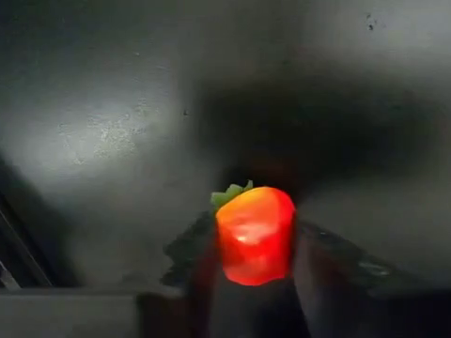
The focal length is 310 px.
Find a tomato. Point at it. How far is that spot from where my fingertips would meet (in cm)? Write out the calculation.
Where the fingertips would meet: at (253, 225), depth: about 11.0 cm
Tomato: at (255, 217), depth: about 9.3 cm
Forward = object depth - fingertip depth = 9.3 - 11.0 = -1.7 cm
Right of the fingertips: about -0.1 cm
Down from the fingertips: about -0.5 cm
Straight-line distance = sqrt(forward^2 + right^2 + down^2) = sqrt((-1.7)^2 + (-0.1)^2 + (-0.5)^2) = 1.8 cm
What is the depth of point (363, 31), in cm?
9.3
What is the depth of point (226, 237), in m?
0.094
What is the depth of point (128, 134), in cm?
12.2
